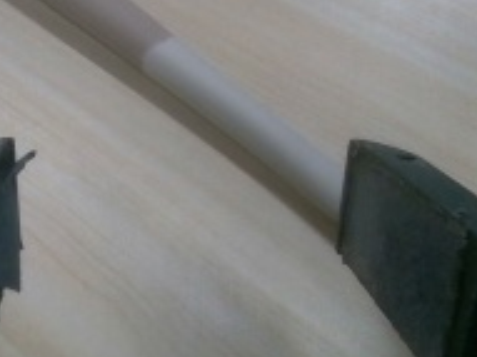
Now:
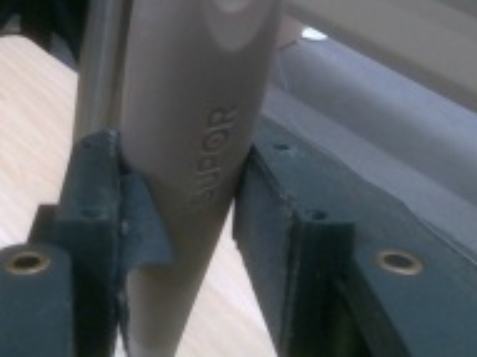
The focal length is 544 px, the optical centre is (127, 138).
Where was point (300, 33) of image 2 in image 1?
out of view
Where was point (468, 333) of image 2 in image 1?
on the gripper
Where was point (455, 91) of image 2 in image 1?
out of view
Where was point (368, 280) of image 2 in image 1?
on the gripper
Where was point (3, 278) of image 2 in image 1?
on the gripper
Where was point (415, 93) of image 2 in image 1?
out of view
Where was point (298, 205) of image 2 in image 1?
on the gripper
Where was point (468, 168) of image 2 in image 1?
out of view
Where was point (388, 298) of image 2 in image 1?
on the gripper
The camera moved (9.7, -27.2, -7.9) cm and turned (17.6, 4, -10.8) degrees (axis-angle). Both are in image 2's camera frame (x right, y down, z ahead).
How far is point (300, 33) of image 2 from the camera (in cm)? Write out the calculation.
Same point in image 1: out of view, so can't triangulate
Depth ≈ 229.0 cm
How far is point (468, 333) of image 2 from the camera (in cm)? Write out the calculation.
Same point in image 1: it moves with the camera, so can't triangulate
Depth ≈ 5.7 cm
